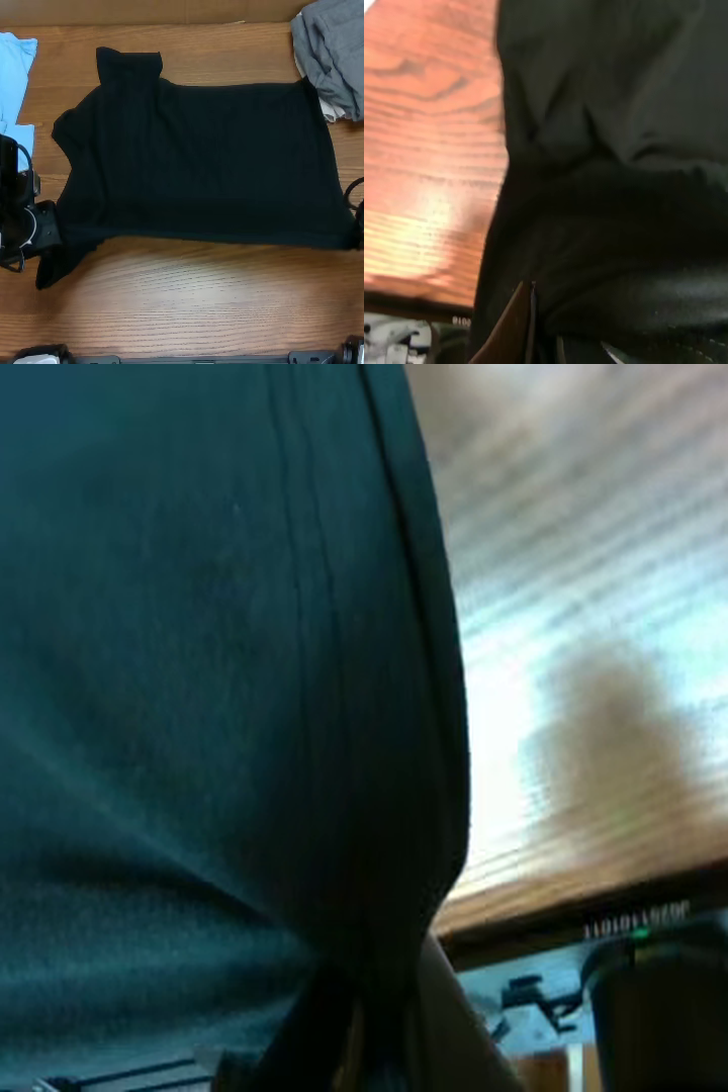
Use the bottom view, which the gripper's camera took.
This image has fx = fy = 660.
[request] Is the spot at pixel (573,766) at less than 18 cm from the camera? (Y/N)
[reply] N
[request] Looking at this photo, would you say the spot at pixel (409,961) is nearer to the camera than the spot at pixel (611,805)? (Y/N)
[reply] Y
[request] dist the spot at pixel (409,961) to the spot at pixel (494,664)? Round it. Answer in a sentence.
[reply] Taking depth into account, the spot at pixel (409,961) and the spot at pixel (494,664) are 17 cm apart.
[request] What's the z-distance of the spot at pixel (627,920) from the camera? Round it. Answer in a sentence.
[reply] In this image, the depth of the spot at pixel (627,920) is roughly 27 cm.
[request] So how far away from us is the spot at pixel (668,573) in this picture? Round it. Answer in a sentence.
[reply] The z-distance from the camera to the spot at pixel (668,573) is 21 cm.
[request] Judge whether the spot at pixel (641,1018) lies more than 20 cm away from the camera. (Y/N)
[reply] Y
